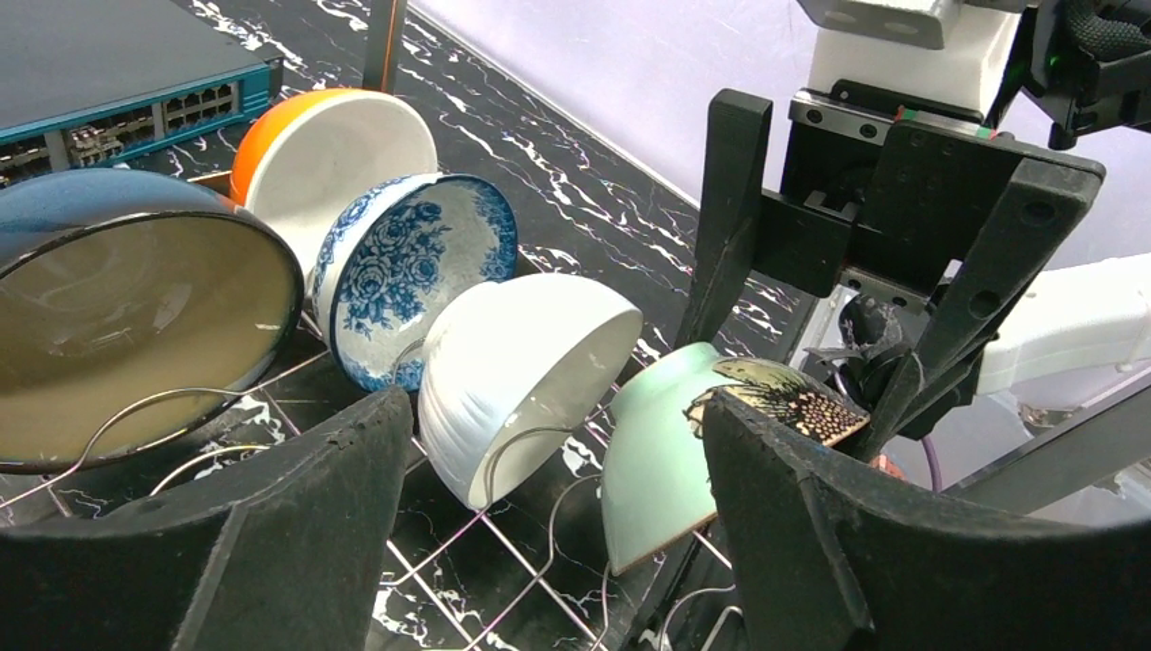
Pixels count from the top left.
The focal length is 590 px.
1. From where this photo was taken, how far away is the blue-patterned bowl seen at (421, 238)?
33.1 centimeters
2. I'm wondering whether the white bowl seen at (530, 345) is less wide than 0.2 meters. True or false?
true
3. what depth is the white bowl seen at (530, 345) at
22.9 centimeters
